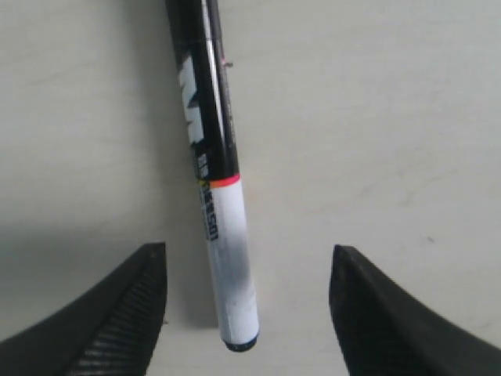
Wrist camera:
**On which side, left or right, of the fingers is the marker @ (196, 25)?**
Should be left.

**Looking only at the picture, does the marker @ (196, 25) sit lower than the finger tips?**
No.

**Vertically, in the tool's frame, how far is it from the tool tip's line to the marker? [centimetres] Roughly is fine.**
Jog 7 cm up.

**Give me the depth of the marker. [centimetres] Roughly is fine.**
Around 11 cm.

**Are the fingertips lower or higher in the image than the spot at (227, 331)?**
The fingertips are higher in the image.

